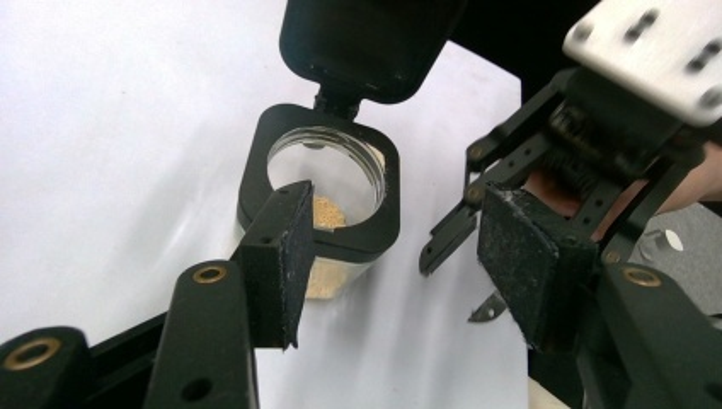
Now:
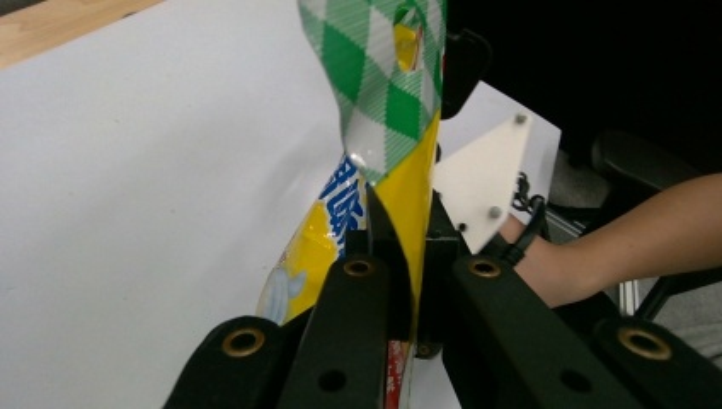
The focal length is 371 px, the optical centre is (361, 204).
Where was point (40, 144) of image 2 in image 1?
out of view
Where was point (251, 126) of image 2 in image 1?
[92, 145]
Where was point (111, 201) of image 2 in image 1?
out of view
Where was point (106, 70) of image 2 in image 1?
out of view
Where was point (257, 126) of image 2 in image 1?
[104, 143]
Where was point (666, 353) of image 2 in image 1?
on the gripper
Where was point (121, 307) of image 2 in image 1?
out of view
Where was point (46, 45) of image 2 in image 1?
out of view
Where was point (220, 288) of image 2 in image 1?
out of view
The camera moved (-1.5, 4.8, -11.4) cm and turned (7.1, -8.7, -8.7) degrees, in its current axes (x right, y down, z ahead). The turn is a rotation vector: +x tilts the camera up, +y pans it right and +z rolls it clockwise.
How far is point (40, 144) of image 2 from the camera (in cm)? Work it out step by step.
Match in image 1: out of view, so can't triangulate
Depth ~ 29.0 cm
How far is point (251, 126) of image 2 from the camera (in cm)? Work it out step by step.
Match in image 1: (92, 145)
Lens distortion: small
With the camera's turn undone = (92, 145) rotated by (-7.1, 8.7, 8.7) degrees = (181, 163)
Disparity in x = 181 - 251 = -70 px
Pixels from centre = 181 - 361 = -180 px
Depth = (focal length * move right - pixels from centre * move ahead) / disparity = (371 * (-1.5) - (-180) * (-11.4)) / (-70) = (-556.5 - 2052) / (-70) = -2608.5 / (-70) = 37.3 cm
